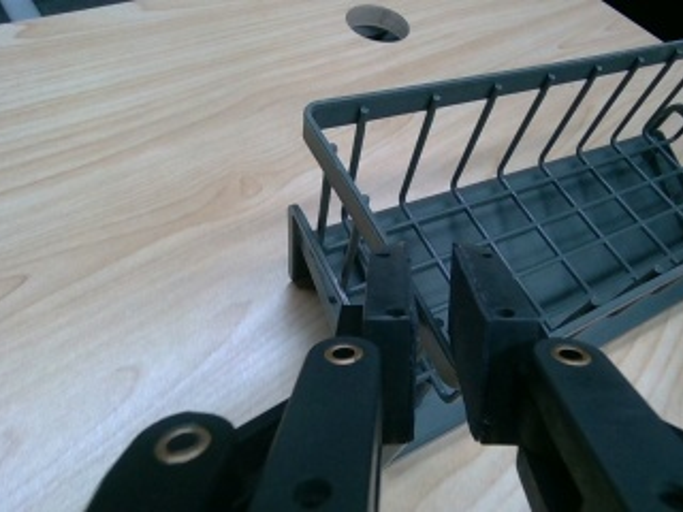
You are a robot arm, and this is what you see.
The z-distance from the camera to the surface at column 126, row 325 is 20.2cm.
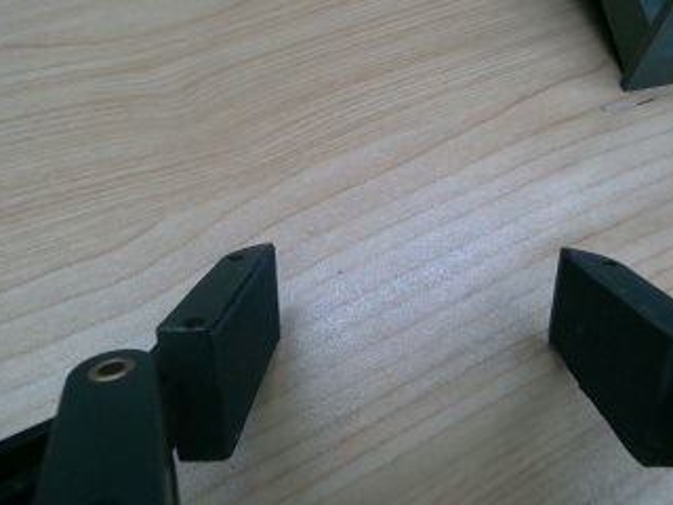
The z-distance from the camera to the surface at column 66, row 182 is 13.8cm.
